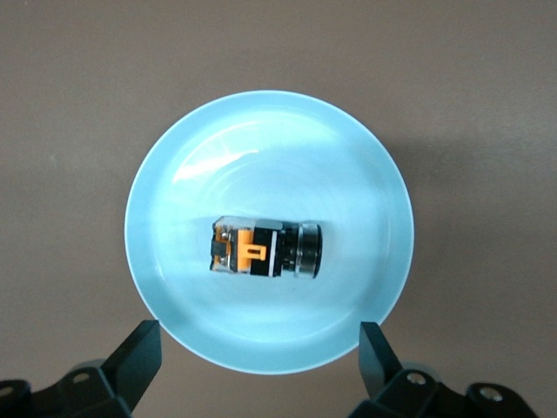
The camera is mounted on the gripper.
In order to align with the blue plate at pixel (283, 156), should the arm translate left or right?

right

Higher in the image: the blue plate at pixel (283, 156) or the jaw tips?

the blue plate at pixel (283, 156)

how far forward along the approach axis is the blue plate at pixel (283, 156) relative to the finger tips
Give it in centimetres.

6.4

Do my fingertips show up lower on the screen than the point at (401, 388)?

no

